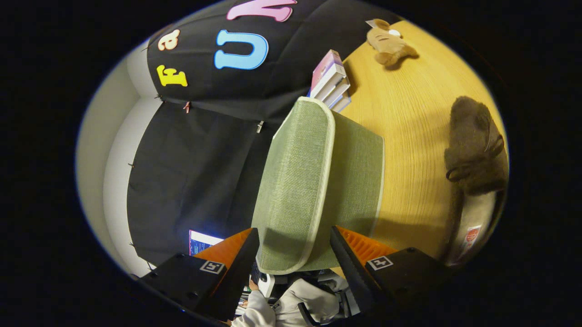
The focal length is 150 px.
The camera sees point column 266, row 89 at a depth of 80.2 cm.
The wooden table at column 409, row 136 is at a depth of 19.4 cm.
Along the camera's viewing axis, point column 398, row 252 is 6.6 cm out.
The 3D distance between the green fabric storage box at column 313, row 181 and point column 273, row 87 comes to 87.3 cm.
Comparing how far the green fabric storage box at column 313, row 181 and point column 395, row 224 are from the camera, the farther is point column 395, row 224.
In this photo, of point column 219, row 232 and point column 395, row 235, the one closer to the camera is point column 395, row 235.
In this photo, of point column 413, row 193 and point column 273, row 87, the more distant one is point column 273, row 87.
Going straight from the wooden table at column 409, row 136 to point column 395, row 224 covers 17.0 cm.
